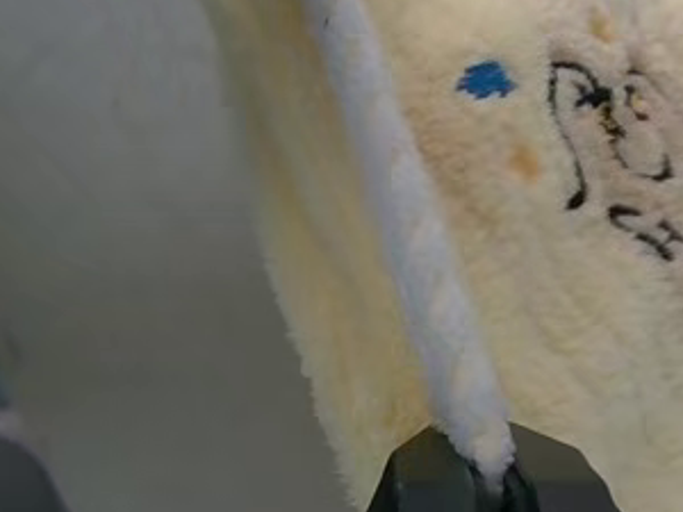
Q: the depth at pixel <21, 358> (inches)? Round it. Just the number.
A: 7
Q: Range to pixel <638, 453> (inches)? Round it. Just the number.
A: 5
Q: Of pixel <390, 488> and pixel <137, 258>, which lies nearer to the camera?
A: pixel <390, 488>
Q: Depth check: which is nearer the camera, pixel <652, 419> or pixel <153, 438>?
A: pixel <652, 419>
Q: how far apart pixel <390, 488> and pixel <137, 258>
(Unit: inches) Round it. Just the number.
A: 5
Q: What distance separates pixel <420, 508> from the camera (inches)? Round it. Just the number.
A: 3
